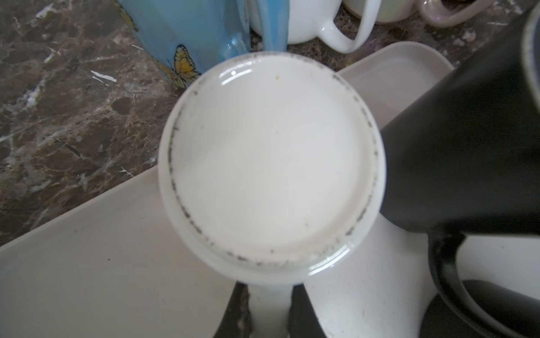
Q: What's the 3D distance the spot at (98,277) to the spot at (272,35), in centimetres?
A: about 17.5cm
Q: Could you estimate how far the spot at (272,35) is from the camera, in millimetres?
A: about 90mm
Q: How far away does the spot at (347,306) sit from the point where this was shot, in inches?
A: about 2.7in
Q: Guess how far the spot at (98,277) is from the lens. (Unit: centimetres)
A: about 12.6cm
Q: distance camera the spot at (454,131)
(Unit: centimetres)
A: about 7.3cm
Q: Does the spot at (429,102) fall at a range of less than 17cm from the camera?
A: yes
